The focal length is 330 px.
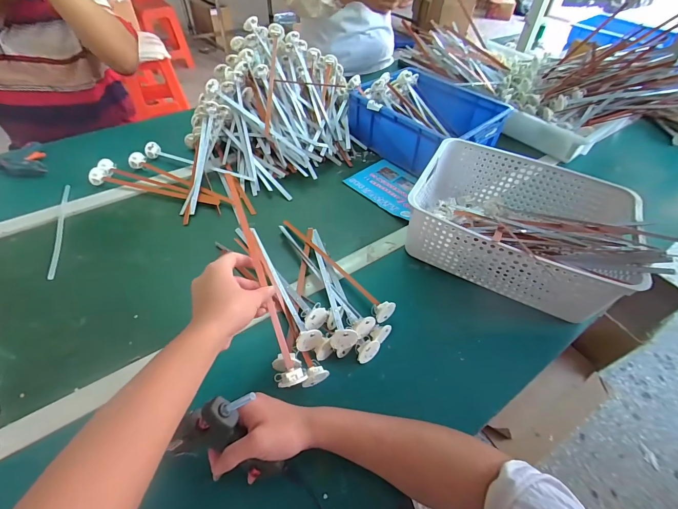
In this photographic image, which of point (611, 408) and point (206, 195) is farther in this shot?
point (611, 408)

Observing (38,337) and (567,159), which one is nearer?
(38,337)

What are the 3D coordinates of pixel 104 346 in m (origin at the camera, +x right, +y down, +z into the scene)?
(-0.353, 0.138, 0.492)

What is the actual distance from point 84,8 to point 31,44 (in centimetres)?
22.2

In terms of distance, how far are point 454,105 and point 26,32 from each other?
1151 millimetres

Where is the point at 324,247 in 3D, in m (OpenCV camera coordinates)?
(-0.028, -0.015, 0.634)

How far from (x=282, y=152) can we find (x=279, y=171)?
4.7 centimetres

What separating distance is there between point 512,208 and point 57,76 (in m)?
1.254

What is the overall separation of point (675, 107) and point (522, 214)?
47.8cm

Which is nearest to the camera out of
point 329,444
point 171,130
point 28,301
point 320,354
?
point 329,444

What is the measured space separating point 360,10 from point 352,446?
4.048 feet

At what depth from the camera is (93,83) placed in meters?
0.951

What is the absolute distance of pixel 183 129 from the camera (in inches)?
40.36

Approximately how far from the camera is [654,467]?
4.040 ft

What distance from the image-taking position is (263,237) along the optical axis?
2.179 ft

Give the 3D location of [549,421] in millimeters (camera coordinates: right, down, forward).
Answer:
(759, 601, 1182)

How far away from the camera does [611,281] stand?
18.21 inches

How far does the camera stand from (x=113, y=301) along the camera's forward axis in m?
0.542

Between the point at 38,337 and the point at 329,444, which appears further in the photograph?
the point at 38,337

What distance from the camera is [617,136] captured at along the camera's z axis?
102.6cm

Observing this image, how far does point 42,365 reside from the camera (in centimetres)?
47.3

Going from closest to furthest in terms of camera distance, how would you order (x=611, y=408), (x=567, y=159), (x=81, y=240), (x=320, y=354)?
(x=320, y=354) < (x=81, y=240) < (x=567, y=159) < (x=611, y=408)

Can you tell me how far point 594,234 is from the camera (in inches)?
20.72
